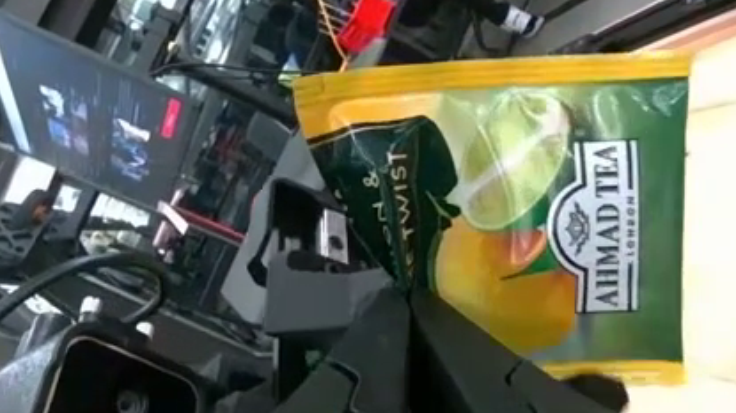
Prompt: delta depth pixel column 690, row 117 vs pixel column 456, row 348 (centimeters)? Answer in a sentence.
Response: Pixel column 690, row 117 sits deeper in the scene than pixel column 456, row 348, by 32.6 cm.

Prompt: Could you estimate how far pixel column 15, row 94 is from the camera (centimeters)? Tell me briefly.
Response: The depth of pixel column 15, row 94 is 93.3 cm.

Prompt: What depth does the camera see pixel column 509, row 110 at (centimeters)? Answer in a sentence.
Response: From where the picture was taken, pixel column 509, row 110 is about 11.1 cm away.

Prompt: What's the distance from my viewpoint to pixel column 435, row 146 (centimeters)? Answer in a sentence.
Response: From the viewpoint of this photo, pixel column 435, row 146 is 10.9 cm away.

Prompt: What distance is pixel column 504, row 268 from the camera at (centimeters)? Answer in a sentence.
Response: The distance between the camera and pixel column 504, row 268 comes out to 11.4 cm.

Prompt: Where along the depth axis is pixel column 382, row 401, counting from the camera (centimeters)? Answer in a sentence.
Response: The camera sees pixel column 382, row 401 at a depth of 6.4 cm.

